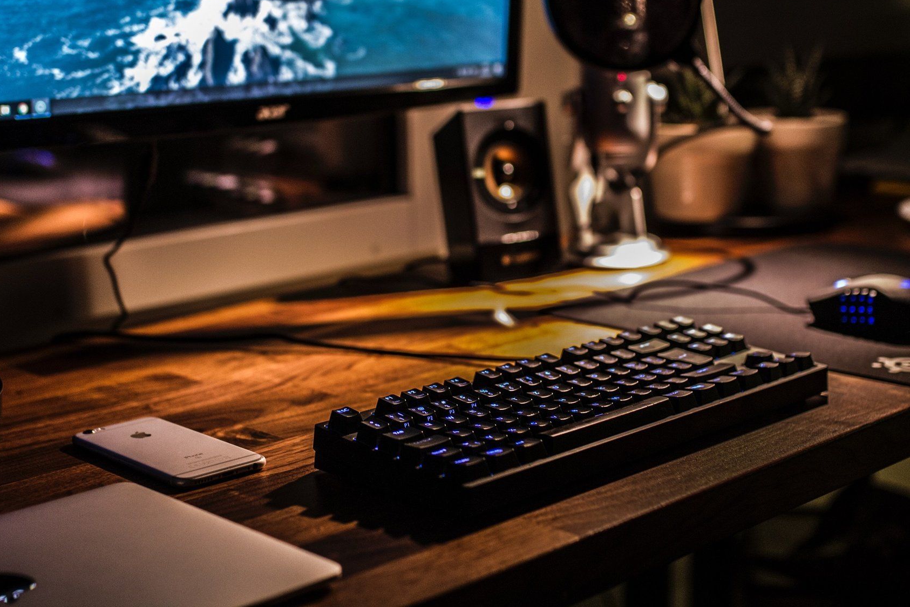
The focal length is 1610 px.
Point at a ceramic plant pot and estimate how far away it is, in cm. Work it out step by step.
Pixel: (803, 159)
Endpoints: (783, 212), (822, 109)
Apparent size = √((822 - 783)² + (212 - 109)²) = 110 px
Actual size ≈ 10.5 cm
Distance from the camera = focal length × actual size / apparent size = 1610 × 10.5 / 110 = 153.7 cm
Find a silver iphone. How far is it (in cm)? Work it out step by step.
Pixel: (169, 451)
Endpoints: (74, 436), (260, 467)
Apparent size = √((260 - 74)² + (467 - 436)²) = 189 px
Actual size ≈ 11.2 cm
Distance from the camera = focal length × actual size / apparent size = 1610 × 11.2 / 189 = 95.4 cm
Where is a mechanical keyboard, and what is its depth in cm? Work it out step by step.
Pixel: (562, 416)
Endpoints: (317, 466), (823, 366)
Apparent size = √((823 - 317)² + (466 - 366)²) = 516 px
Actual size ≈ 30.5 cm
Distance from the camera = focal length × actual size / apparent size = 1610 × 30.5 / 516 = 95.2 cm
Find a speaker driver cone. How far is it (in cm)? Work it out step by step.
Pixel: (508, 173)
Endpoints: (496, 134), (520, 211)
Apparent size = √((520 - 496)² + (211 - 134)²) = 81 px
Actual size ≈ 7.1 cm
Distance from the camera = focal length × actual size / apparent size = 1610 × 7.1 / 81 = 141.1 cm
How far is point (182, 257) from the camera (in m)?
1.34
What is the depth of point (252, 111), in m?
1.24
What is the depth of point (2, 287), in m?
1.24
